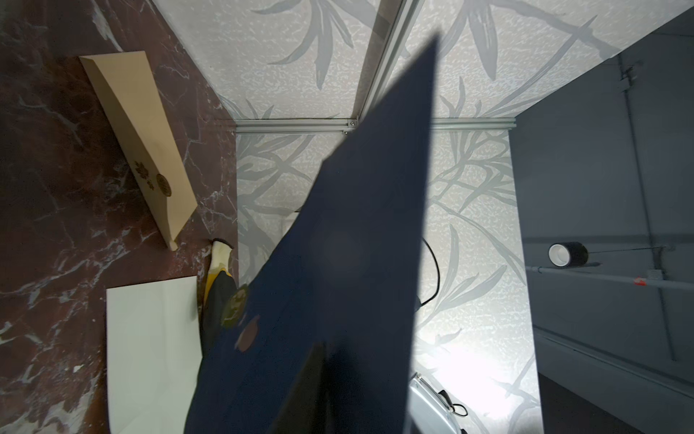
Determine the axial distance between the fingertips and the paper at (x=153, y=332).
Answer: 147 mm
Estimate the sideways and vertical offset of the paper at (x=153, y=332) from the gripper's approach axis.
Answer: left 240 mm and down 170 mm
